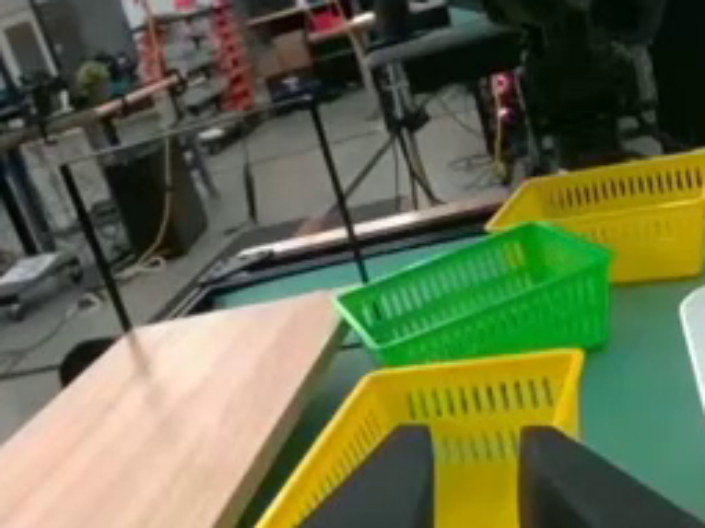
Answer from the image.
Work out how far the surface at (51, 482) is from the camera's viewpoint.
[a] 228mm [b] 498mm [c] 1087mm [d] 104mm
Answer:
b
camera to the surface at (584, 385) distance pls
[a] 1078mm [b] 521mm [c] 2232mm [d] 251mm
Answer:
b
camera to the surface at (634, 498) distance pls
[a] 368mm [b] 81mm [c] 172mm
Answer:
b
